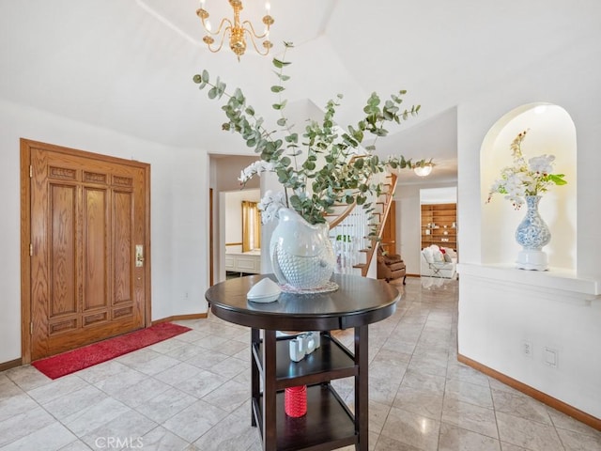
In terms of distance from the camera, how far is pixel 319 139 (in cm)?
153

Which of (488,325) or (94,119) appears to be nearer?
(488,325)

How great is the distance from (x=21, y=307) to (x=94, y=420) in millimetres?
1527

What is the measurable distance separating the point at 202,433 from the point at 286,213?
1.44 m

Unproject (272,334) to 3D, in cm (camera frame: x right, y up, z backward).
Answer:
(-11, -45, -122)

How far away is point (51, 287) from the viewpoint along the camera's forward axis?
2883mm

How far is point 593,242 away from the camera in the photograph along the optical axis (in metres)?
1.83

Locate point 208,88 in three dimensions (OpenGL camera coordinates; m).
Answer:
(-1.09, 1.60, -3.47)

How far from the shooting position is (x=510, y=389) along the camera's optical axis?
7.34 feet

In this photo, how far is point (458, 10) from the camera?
2043mm

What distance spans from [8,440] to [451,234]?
11.0 meters

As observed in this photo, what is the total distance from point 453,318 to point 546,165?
101 inches

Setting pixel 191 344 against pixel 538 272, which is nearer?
pixel 538 272

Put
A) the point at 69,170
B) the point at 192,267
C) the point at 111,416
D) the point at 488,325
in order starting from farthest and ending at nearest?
the point at 192,267 → the point at 69,170 → the point at 488,325 → the point at 111,416

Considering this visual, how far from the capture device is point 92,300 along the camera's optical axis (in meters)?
3.20

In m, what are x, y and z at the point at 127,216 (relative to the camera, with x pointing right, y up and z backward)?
(-2.06, 0.11, -3.51)

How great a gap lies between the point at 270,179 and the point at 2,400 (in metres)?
3.67

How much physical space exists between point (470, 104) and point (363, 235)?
86.7 inches

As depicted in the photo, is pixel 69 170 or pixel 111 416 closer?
pixel 111 416

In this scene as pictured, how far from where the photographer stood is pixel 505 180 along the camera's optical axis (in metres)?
2.27

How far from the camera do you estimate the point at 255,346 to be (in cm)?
169

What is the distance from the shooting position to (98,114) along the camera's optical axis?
3.09 meters

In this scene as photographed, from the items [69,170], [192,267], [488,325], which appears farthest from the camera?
[192,267]
